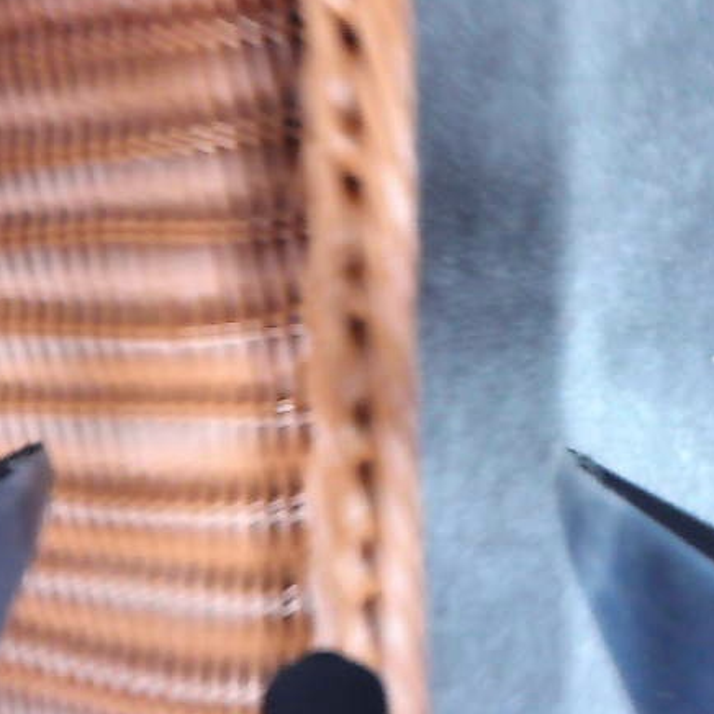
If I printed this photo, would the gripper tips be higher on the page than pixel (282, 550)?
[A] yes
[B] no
A
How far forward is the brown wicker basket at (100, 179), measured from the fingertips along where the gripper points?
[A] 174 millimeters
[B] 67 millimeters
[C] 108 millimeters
B
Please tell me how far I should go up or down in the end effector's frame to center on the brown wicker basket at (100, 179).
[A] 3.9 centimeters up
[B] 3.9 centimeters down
A
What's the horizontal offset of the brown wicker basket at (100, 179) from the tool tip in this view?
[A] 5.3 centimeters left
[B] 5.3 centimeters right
A
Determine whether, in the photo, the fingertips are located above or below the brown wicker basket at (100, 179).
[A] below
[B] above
A
